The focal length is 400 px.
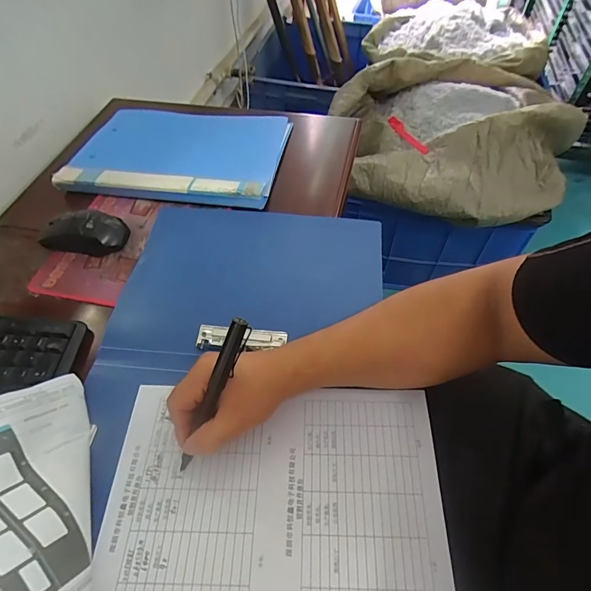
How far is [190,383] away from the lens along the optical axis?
34.6cm

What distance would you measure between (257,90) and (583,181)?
1210 mm

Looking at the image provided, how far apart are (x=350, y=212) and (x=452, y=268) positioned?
0.340 meters

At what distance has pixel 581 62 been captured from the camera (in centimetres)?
146.9

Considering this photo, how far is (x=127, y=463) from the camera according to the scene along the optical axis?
375 millimetres

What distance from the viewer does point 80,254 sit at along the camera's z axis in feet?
1.770

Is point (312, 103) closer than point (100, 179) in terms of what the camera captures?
No

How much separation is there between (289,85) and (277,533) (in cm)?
132.5

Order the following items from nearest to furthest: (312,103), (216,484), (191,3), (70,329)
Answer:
(216,484) < (70,329) < (191,3) < (312,103)

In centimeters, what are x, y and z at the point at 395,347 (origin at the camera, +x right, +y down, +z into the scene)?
(9.0, 4.7, 35.8)

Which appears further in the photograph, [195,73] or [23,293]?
[195,73]

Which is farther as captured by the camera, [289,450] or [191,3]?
[191,3]

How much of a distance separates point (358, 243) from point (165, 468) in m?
0.361

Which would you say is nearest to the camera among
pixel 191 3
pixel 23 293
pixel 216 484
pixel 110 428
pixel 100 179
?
pixel 216 484

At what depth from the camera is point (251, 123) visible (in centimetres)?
72.7

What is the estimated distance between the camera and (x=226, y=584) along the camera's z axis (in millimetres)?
315

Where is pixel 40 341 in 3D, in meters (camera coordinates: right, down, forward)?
(-0.275, 0.050, 0.438)

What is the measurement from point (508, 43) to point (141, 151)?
1.185 m

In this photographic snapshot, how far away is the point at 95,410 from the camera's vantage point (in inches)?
16.05

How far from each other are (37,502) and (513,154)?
3.540 ft

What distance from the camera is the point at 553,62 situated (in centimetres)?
155.1

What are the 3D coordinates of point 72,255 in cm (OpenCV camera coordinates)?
(-29.3, -5.1, 53.7)

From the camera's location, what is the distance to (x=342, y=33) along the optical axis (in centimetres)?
157.3
